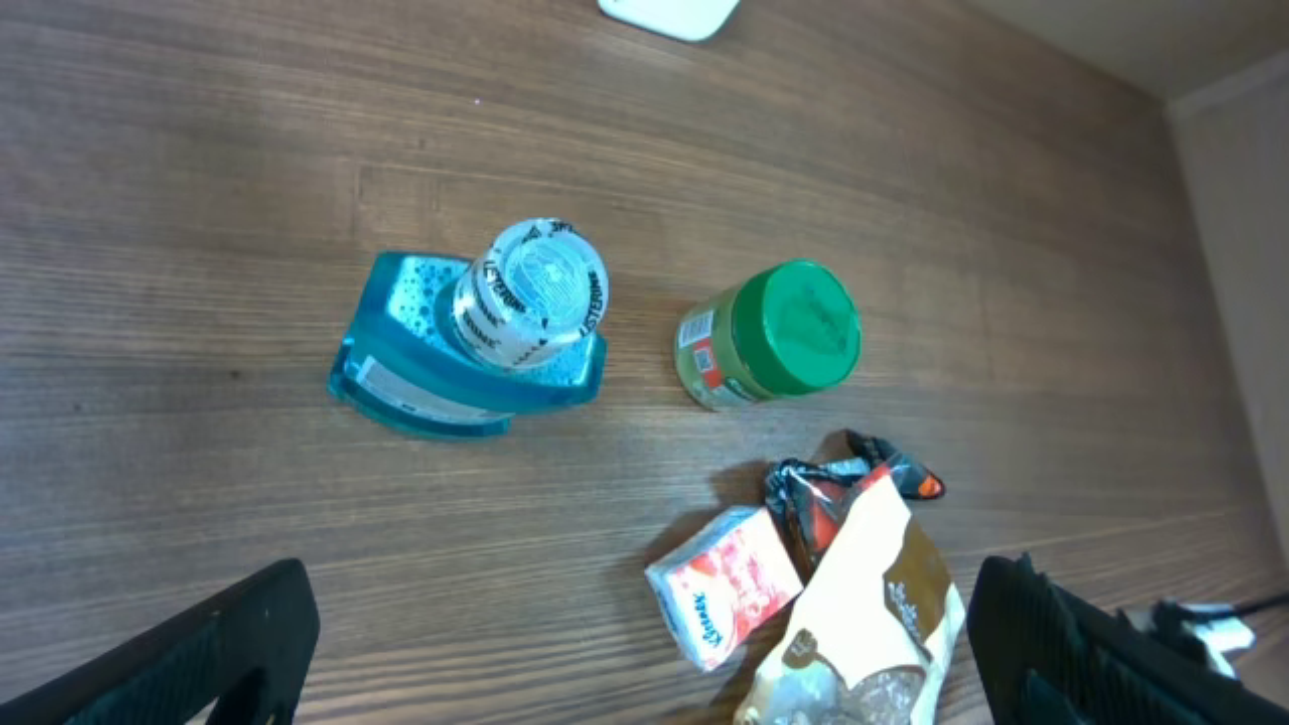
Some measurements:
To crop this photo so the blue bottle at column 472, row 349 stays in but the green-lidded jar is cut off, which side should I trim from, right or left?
right
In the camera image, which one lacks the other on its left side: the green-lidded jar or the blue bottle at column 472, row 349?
the blue bottle
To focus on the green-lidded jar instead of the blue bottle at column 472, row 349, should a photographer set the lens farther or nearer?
farther
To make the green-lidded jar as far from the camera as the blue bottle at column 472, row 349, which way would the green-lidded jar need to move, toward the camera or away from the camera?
toward the camera
